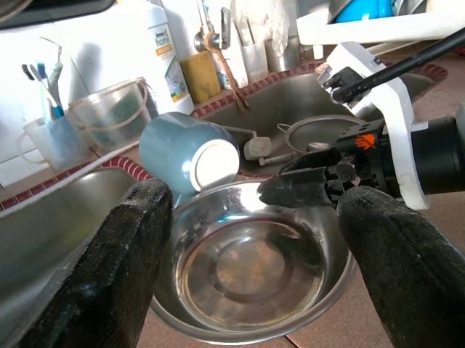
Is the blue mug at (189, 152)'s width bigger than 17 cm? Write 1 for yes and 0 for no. 0
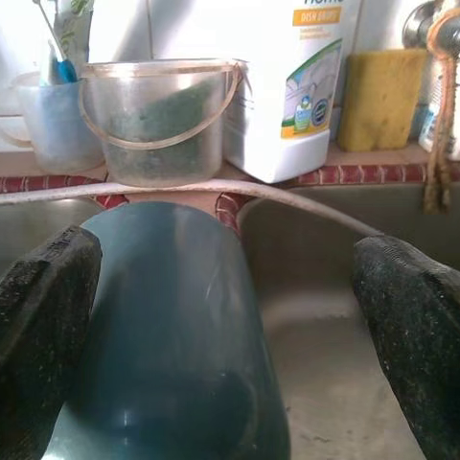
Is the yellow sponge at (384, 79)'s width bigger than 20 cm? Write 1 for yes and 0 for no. 0
